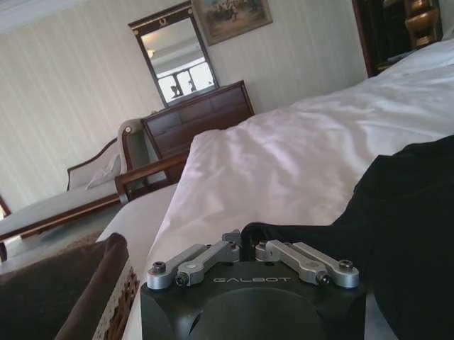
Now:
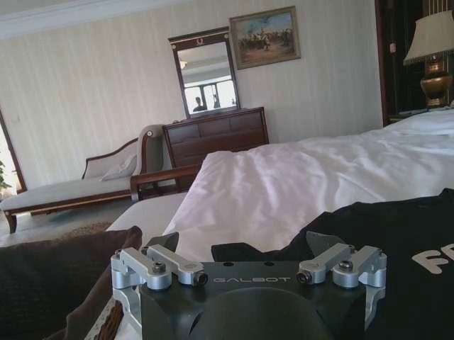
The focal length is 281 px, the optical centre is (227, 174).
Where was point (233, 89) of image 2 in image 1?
[208, 70]
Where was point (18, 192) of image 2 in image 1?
[4, 217]
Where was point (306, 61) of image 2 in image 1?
[279, 25]
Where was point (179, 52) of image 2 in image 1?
[143, 38]
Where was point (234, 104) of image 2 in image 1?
[211, 84]
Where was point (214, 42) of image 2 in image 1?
[178, 20]
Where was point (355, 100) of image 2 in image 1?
[335, 57]
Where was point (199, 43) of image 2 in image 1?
[163, 24]
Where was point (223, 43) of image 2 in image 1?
[188, 20]
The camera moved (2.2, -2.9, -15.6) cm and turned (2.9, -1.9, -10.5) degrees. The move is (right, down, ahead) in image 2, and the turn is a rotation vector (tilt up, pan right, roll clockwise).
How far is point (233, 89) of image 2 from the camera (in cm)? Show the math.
Same point in image 1: (208, 70)
Lens distortion: small
With the camera's turn undone = (208, 70) rotated by (-2.9, 1.9, 10.5) degrees = (235, 85)
Disparity in y = 85 - 89 = -4 px, too small to triangulate
Estimated depth ≈ 338.6 cm
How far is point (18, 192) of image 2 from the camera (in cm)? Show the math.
Same point in image 1: (4, 217)
Lens distortion: small
With the camera's turn undone = (4, 217) rotated by (-2.9, 1.9, 10.5) degrees = (12, 190)
Disparity in x = 12 - 18 = -6 px, too small to triangulate
Estimated depth ≈ 365.3 cm
